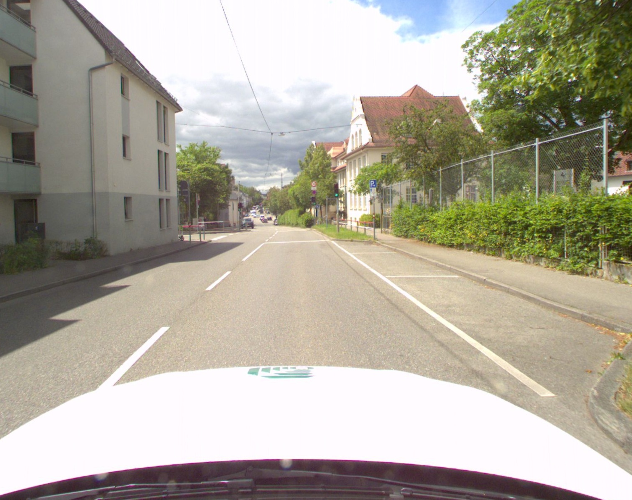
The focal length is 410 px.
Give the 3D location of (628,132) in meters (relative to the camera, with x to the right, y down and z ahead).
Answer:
(20.17, -7.67, 28.29)

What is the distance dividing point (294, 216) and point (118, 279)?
4795cm

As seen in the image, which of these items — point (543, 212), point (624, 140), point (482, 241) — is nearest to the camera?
point (543, 212)

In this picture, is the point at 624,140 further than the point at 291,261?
Yes

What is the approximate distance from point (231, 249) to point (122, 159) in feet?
22.0

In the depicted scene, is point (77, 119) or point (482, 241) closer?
point (482, 241)

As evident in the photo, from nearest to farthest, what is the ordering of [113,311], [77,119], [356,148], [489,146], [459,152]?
[113,311] < [77,119] < [489,146] < [459,152] < [356,148]

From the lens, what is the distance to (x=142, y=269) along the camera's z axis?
12.9m

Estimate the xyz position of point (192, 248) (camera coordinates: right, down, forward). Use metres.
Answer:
(-7.01, -0.11, 22.19)

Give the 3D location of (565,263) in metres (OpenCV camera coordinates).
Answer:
(5.50, 0.24, 9.84)

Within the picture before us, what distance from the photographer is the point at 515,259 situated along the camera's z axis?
12093 millimetres

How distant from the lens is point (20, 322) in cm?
611

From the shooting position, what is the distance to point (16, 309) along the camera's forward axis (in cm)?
714

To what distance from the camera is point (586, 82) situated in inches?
119

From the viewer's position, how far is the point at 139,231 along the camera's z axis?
19646mm

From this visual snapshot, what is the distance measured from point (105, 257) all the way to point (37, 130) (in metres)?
6.20

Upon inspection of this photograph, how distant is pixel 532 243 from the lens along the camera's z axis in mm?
11164

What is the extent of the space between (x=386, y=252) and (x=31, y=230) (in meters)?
14.1

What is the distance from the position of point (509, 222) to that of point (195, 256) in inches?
468

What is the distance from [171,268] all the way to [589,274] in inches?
429

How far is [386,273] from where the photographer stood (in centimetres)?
1085

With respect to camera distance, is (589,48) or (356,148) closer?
(589,48)

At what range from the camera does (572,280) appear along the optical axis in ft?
28.9
